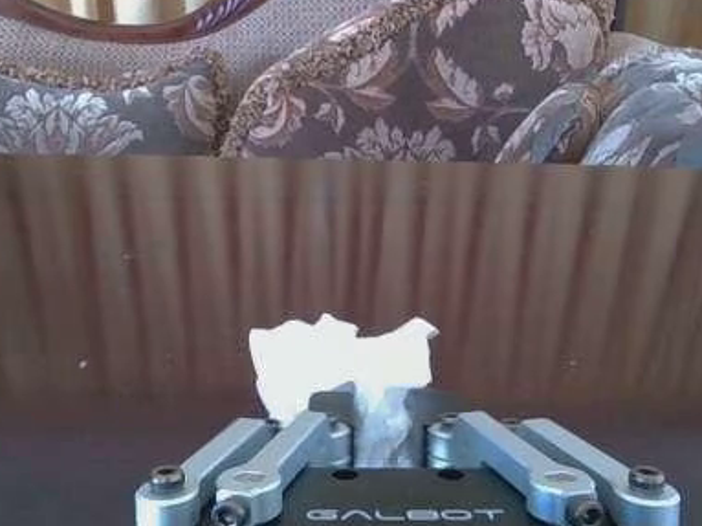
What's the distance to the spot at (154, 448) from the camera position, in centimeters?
Roughly 22.3 centimeters.
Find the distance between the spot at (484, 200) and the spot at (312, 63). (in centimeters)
About 100.0 centimeters, straight-line.
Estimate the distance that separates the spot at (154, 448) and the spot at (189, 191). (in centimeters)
About 21.1 centimeters.
